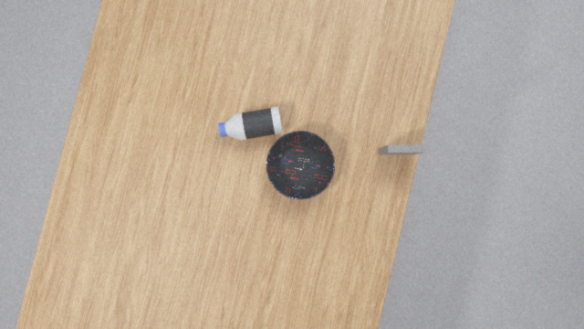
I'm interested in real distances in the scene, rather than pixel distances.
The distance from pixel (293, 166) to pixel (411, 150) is 24.4cm.
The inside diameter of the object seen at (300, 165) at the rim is 13.4cm.
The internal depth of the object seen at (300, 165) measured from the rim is 4.7cm.
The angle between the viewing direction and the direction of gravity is 2°.
